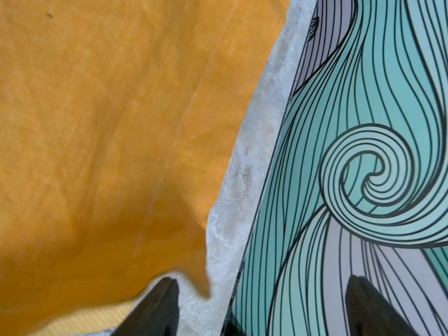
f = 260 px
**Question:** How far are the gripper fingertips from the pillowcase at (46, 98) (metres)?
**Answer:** 0.132 m

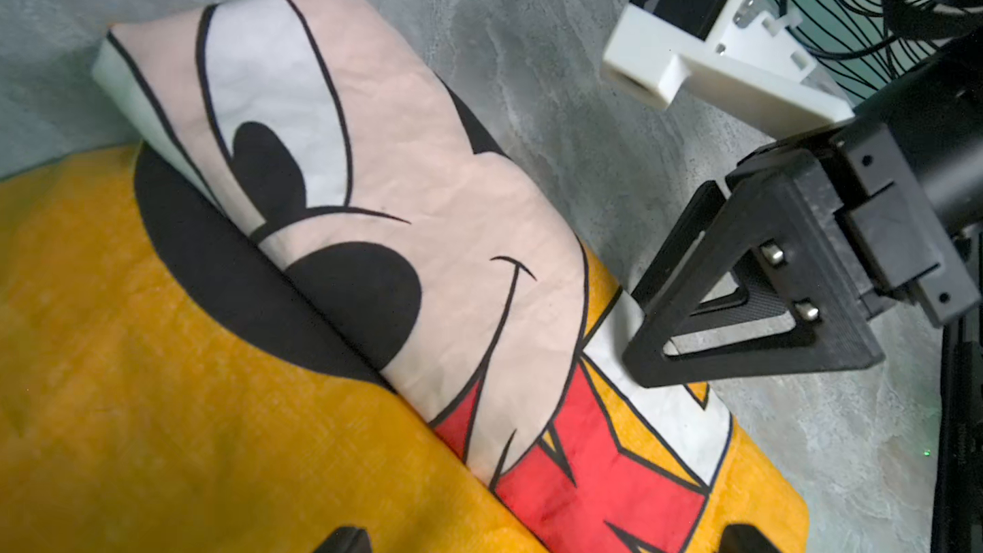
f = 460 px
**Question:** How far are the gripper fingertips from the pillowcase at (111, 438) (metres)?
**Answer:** 0.117 m

